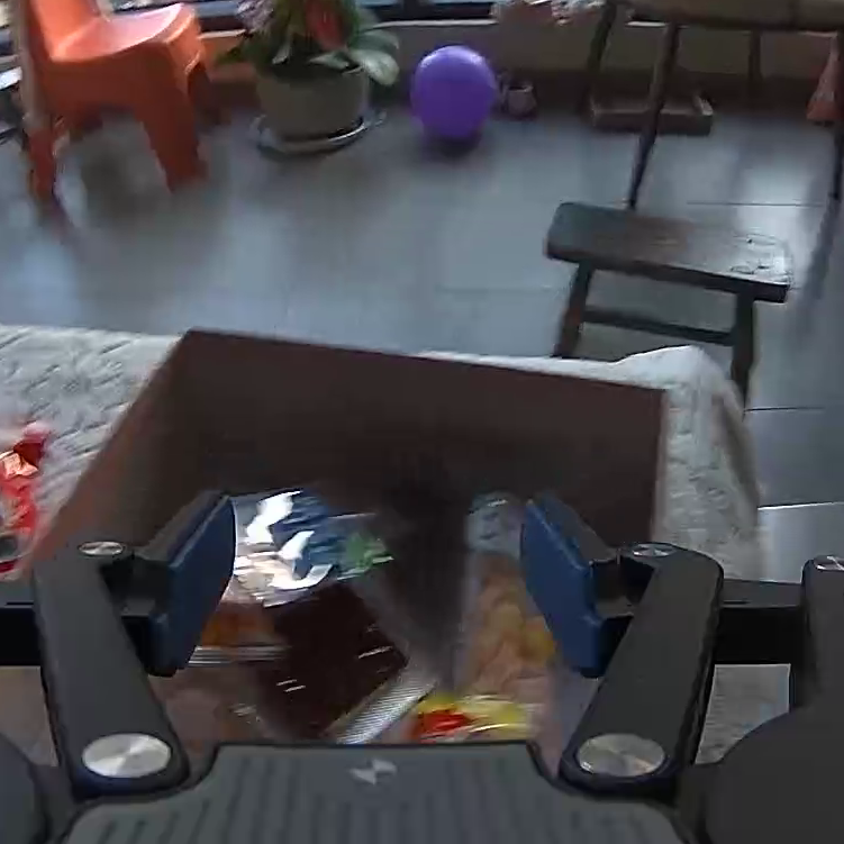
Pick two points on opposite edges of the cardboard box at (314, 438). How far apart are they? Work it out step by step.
Actual size ≈ 20.1 cm
Edges: (107, 441), (663, 435)
Apparent size = √((663 − 107)² + (441 − 435)²) = 556 px
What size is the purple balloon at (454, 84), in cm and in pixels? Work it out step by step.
Actual size ≈ 21.1 cm
Edges: (454, 45), (454, 141)
Apparent size = 141 − 45 = 96 px
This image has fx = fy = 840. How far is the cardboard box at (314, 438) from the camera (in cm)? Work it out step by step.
Distance = focal length × actual size / apparent size = 840 × 20.1 / 556 = 30.4 cm
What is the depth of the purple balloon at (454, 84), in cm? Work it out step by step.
Distance = focal length × actual size / apparent size = 840 × 21.1 / 96 = 184.6 cm
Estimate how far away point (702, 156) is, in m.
1.74
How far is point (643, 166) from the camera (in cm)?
156.0
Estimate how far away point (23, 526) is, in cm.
31.3
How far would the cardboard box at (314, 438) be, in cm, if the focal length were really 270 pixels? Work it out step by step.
Distance = focal length × actual size / apparent size = 270 × 20.1 / 556 = 9.8 cm
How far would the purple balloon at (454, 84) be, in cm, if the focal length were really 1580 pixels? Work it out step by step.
Distance = focal length × actual size / apparent size = 1580 × 21.1 / 96 = 347.3 cm
